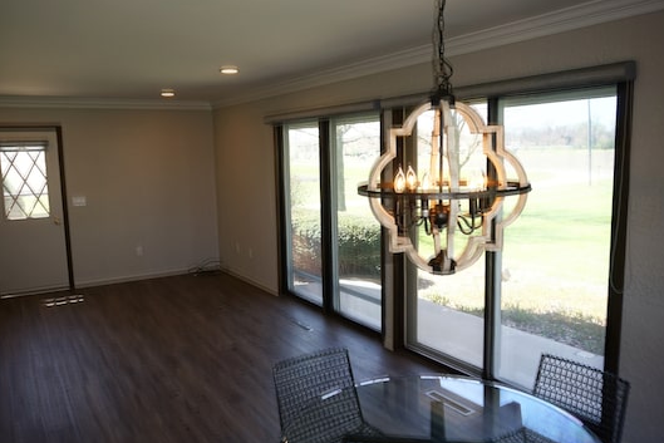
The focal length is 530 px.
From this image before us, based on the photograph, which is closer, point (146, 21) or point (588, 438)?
point (588, 438)

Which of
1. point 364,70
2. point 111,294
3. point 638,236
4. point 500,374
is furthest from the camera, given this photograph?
point 111,294

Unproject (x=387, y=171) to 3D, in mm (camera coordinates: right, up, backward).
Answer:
(437, 398, -4223)

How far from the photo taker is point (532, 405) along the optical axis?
2.39 meters

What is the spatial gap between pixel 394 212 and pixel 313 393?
47.1 inches

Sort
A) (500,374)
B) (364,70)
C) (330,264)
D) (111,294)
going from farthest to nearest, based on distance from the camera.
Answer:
(111,294) → (330,264) → (364,70) → (500,374)

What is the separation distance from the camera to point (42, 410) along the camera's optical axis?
354 centimetres

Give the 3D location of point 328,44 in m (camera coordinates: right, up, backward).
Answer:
(-0.03, 1.18, -3.55)

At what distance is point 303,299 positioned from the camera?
5.89 metres

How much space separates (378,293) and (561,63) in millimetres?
2541

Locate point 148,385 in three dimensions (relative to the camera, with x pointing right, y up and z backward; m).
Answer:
(-1.36, -1.22, -3.90)

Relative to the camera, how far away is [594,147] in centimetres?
298

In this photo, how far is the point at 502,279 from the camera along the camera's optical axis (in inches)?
142

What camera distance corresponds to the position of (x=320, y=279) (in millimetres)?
5610

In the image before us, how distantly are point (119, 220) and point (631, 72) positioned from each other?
6107 mm

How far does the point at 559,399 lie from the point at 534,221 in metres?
1.26

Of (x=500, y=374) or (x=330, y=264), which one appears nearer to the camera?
(x=500, y=374)

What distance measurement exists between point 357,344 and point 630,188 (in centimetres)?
260

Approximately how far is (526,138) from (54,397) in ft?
12.0

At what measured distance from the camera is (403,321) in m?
4.41

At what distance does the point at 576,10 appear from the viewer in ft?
9.17

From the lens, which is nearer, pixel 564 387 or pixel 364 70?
pixel 564 387

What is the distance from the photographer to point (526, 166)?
337cm
